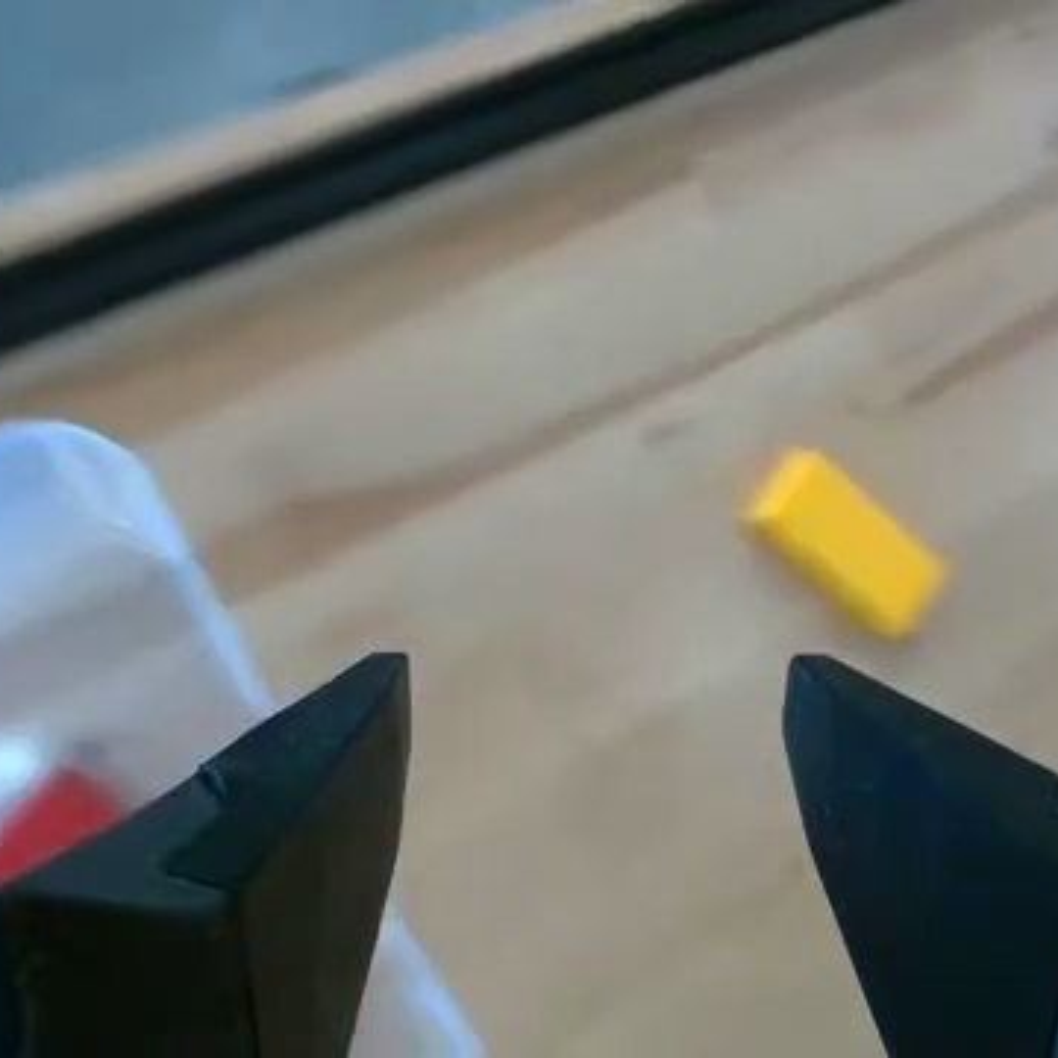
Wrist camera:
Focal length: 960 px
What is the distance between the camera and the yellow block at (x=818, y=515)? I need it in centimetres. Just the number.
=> 31.1
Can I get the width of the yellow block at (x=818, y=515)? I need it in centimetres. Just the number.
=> 3.1
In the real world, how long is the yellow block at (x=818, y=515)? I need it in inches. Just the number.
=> 2.6
